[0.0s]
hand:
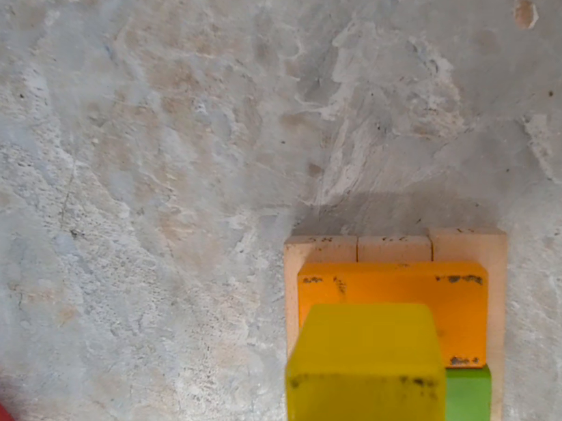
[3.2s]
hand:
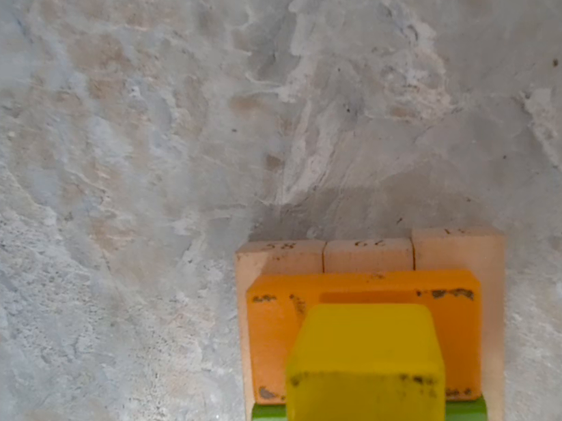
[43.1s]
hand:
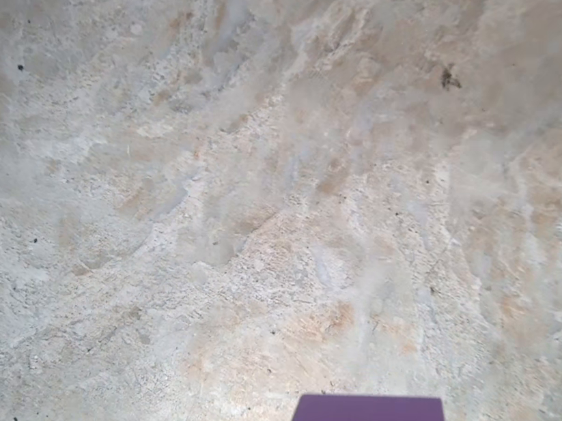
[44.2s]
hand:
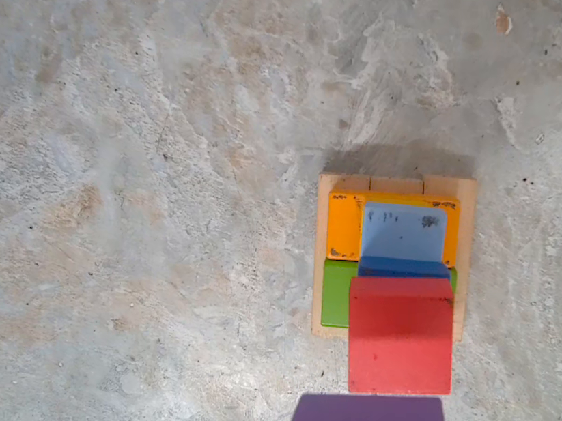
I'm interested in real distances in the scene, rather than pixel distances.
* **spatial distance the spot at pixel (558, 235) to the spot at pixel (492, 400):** 90 mm
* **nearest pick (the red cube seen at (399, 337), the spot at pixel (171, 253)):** The red cube seen at (399, 337)
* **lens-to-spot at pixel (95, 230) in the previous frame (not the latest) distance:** 253 mm
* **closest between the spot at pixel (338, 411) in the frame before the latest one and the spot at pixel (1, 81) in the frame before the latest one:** The spot at pixel (338, 411) in the frame before the latest one
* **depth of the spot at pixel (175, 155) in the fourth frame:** 245 mm
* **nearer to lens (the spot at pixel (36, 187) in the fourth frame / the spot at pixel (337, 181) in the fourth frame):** The spot at pixel (337, 181) in the fourth frame
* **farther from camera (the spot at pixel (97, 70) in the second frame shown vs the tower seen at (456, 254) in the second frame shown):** The spot at pixel (97, 70) in the second frame shown
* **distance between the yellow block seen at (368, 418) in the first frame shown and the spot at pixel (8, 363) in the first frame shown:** 166 mm
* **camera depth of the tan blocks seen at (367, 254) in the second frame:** 124 mm
